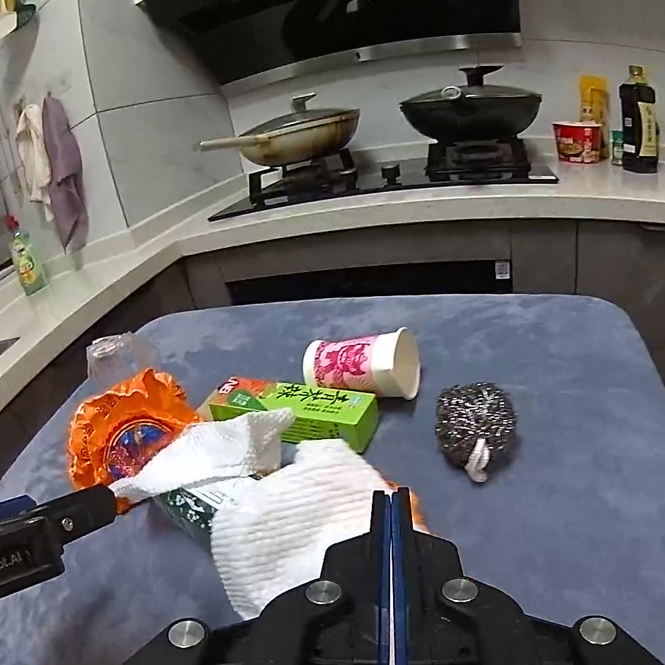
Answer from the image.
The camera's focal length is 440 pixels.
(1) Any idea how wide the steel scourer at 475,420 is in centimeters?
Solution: 5 cm
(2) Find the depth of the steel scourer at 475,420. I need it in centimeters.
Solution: 28 cm
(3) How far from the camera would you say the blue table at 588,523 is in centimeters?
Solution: 25 cm
